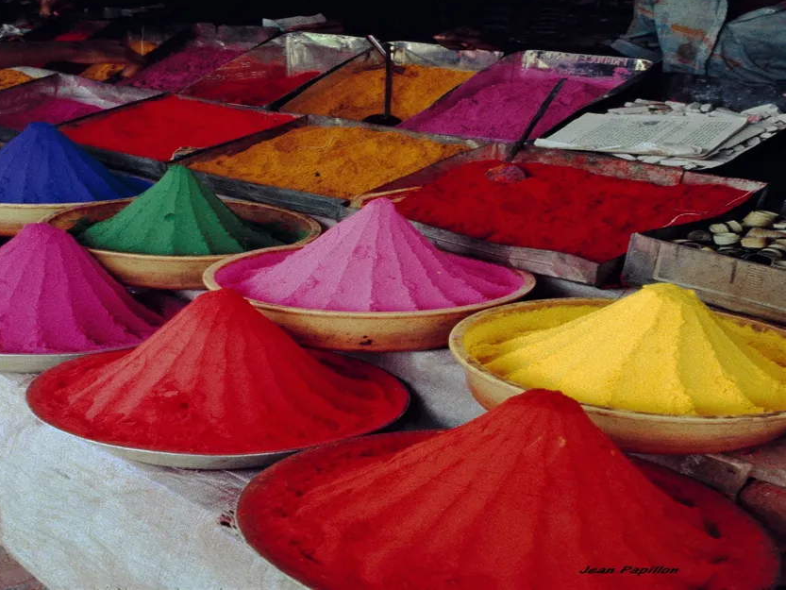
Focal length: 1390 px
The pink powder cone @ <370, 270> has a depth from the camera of 158 centimeters.
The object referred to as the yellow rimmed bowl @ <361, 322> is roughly 35 centimeters long.
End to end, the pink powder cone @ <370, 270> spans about 34 centimeters.
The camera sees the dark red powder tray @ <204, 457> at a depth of 136 centimeters.
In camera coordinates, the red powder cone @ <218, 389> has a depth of 142 centimeters.
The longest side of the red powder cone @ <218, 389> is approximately 39 centimeters.
